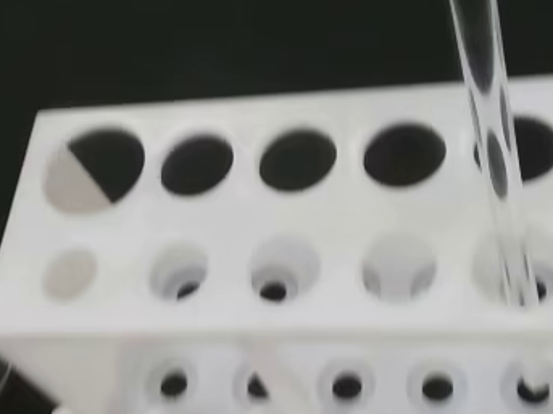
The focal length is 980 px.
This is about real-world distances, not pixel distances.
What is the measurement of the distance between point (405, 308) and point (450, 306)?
0.034ft

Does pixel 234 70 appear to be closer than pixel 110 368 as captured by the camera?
No

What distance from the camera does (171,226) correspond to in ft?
0.85

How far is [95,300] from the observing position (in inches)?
9.97

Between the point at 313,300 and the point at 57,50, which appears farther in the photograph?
the point at 57,50

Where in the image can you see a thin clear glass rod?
(487, 111)

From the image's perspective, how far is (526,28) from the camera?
14.67 inches

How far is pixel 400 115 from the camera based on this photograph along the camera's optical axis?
0.26 metres

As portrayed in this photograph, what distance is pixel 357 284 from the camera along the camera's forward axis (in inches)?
9.32

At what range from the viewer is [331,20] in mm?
399

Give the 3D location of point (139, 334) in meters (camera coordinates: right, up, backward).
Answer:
(-0.034, -0.032, -0.245)

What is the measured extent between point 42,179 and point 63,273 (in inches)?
1.18

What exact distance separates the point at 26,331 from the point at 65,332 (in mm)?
11

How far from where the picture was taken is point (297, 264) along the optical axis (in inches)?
10.22

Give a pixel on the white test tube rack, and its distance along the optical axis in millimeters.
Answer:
[407,218], 243 millimeters

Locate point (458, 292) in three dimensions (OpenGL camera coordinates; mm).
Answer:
(42, -20, -229)

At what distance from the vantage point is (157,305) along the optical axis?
9.74 inches

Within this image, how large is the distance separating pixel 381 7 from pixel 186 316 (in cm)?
19.7

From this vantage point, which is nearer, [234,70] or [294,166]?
[294,166]
